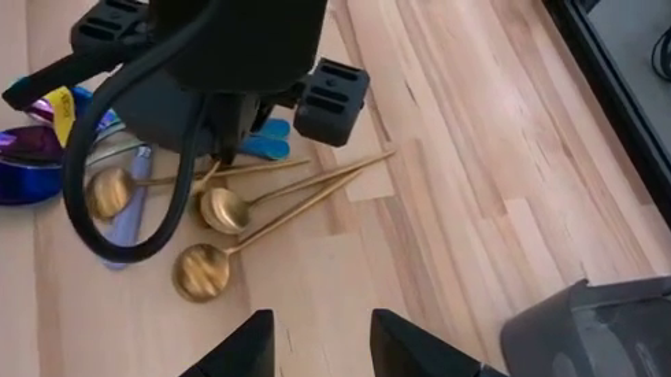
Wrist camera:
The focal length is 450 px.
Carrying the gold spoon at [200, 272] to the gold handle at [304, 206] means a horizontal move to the right in the frame.
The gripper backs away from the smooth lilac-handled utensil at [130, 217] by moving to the right.
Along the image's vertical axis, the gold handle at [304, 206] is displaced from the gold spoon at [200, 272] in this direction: up.
